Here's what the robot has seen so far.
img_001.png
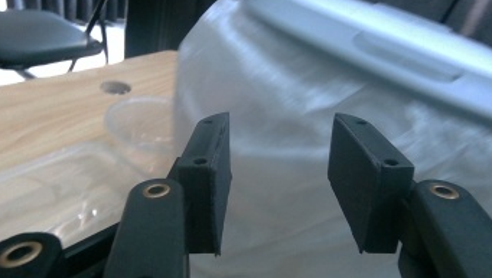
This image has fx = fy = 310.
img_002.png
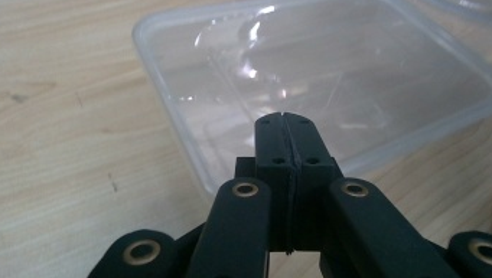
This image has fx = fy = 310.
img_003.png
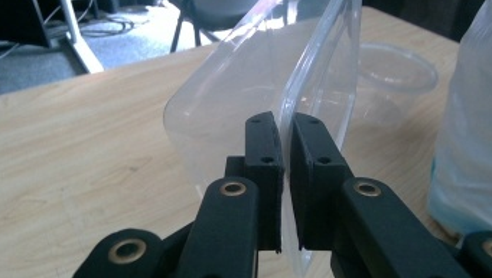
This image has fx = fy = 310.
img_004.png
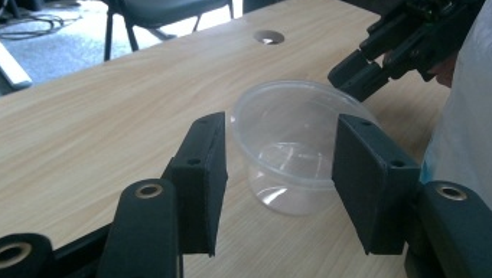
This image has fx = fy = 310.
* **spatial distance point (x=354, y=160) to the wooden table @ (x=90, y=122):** 11.8 in
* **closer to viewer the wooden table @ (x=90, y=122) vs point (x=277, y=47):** the wooden table @ (x=90, y=122)
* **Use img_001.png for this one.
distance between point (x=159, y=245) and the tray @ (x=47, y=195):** 13.1 in
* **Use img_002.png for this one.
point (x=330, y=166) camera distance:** 3.1 in
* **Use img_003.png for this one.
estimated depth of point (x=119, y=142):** 13.6 in
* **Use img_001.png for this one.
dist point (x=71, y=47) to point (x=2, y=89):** 25.5 in
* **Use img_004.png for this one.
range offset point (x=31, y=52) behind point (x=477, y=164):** 53.5 in
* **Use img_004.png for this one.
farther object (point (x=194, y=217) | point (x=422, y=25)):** point (x=422, y=25)
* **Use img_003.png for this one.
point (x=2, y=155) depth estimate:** 12.6 in
